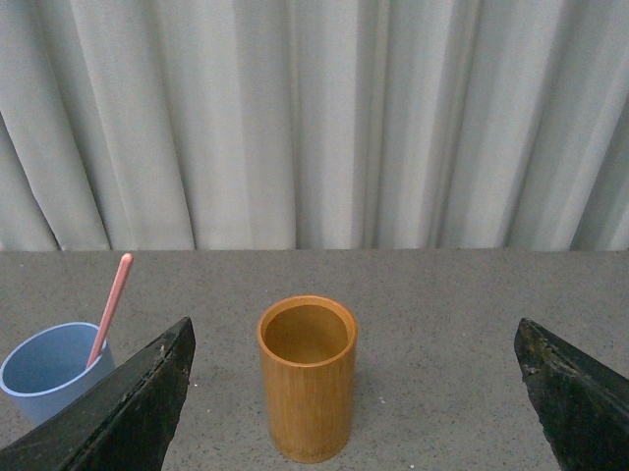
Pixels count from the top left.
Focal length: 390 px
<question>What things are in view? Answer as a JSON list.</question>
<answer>["pale blue cup", "pink stick", "orange-brown cup", "grey tabletop", "light grey curtain", "black gripper fingers"]</answer>
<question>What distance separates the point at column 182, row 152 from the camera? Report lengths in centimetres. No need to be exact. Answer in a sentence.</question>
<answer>Its depth is about 60 centimetres.</answer>
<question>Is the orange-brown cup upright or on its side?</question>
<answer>The orange-brown cup is standing upright.</answer>
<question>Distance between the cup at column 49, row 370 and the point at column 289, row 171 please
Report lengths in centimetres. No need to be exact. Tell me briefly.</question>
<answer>Looks like 40 centimetres.</answer>
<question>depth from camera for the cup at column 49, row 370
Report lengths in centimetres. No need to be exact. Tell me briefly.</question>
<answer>35 centimetres, roughly.</answer>
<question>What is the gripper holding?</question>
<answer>Nothing</answer>
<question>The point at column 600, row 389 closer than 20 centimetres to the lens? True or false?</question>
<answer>True</answer>
